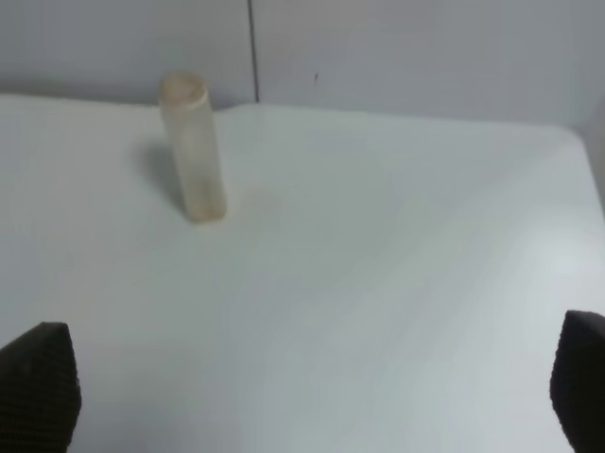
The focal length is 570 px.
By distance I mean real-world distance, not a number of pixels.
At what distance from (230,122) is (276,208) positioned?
15.2cm

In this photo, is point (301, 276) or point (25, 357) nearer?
point (25, 357)

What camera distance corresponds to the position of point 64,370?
4.40 inches

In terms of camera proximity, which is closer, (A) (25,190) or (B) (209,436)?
(B) (209,436)

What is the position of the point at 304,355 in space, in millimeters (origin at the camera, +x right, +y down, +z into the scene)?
(0, 109, 486)

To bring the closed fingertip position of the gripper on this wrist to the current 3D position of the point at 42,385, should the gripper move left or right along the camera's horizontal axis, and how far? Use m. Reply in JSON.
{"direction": "left", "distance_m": 0.049}

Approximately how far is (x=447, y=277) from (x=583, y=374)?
44.8 centimetres

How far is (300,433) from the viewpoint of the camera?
1.443 ft

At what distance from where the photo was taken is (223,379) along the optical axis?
1.531 feet

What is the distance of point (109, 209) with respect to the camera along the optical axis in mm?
590

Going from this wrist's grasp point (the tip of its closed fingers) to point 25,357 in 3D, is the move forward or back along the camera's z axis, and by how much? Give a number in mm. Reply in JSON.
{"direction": "back", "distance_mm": 21}

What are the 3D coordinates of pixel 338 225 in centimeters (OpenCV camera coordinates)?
(3.5, -0.2, 59.0)

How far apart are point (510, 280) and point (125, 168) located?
0.42 m

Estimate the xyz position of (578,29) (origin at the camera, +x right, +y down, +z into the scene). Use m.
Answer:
(0.280, -0.202, 0.595)

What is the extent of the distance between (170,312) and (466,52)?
41.1 cm

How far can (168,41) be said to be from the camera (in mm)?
663

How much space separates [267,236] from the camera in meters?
0.57

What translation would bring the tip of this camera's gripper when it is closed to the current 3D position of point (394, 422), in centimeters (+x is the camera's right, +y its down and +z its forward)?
(6.7, 12.2, 33.0)

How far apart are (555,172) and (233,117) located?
1.249 ft

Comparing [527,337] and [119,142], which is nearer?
[527,337]

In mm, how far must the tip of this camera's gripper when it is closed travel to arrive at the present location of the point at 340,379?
366

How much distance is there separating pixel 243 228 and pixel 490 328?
0.25 m

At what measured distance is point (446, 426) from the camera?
0.45m

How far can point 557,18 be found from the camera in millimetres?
587

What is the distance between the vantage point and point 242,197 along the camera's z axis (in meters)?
0.61

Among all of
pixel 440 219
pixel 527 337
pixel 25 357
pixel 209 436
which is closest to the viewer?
pixel 25 357

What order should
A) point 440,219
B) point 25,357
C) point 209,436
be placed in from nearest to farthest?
point 25,357
point 209,436
point 440,219
